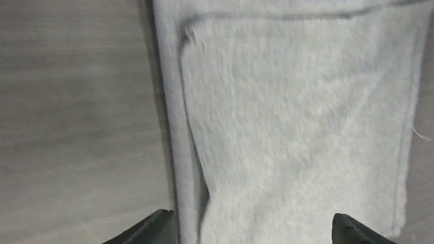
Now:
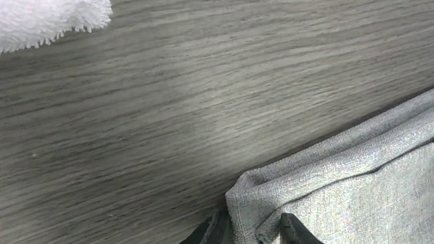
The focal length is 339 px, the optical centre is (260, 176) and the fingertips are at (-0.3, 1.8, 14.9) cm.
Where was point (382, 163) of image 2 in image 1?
[293, 15]
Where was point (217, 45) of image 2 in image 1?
out of view
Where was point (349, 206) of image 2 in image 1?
[265, 55]
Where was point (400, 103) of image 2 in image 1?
out of view
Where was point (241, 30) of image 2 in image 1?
out of view
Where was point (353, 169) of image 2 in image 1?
[265, 6]
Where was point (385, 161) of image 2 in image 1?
[295, 13]
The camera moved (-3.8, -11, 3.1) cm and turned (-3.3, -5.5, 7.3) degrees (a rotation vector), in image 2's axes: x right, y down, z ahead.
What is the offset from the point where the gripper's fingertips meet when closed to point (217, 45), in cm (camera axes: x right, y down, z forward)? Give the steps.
Same point in image 1: out of view, so can't triangulate
Estimated depth ≈ 13.0 cm
Right of the camera = (x - centre x) · depth / focal length = (217 - 260) · 13.0 / 339 = -1.6 cm
Down from the camera = (y - centre y) · depth / focal length = (45 - 176) · 13.0 / 339 = -5.0 cm
Offset = (right, down, depth) - fingertips = (-1.6, -5.0, 13.0) - (-0.3, 1.8, 14.9) = (-1.3, -6.8, -1.9) cm
Between the fingers? no
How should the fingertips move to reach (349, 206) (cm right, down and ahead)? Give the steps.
Same point in image 1: (265, 55)
Lens distortion: small
Corrected for the turn = (265, 55) rotated by (3.3, 5.5, -7.3) degrees = (281, 30)
Disparity in y = 30 - 206 = -176 px
Pixels from centre = 30 - 176 = -146 px
Depth = (focal length · move down - pixels from centre · move ahead) / disparity = (339 · (-11) - (-146) · 3.1) / (-176) = (-3729 - (-452.6)) / (-176) = -3276.4 / (-176) = 18.6 cm
Right of the camera = (x - centre x) · depth / focal length = (349 - 260) · 18.6 / 339 = 4.9 cm
Down from the camera = (y - centre y) · depth / focal length = (206 - 176) · 18.6 / 339 = 1.6 cm
Offset = (right, down, depth) - fingertips = (4.9, 1.6, 18.6) - (-0.3, 1.8, 14.9) = (5.2, -0.2, 3.7) cm
Between the fingers? no
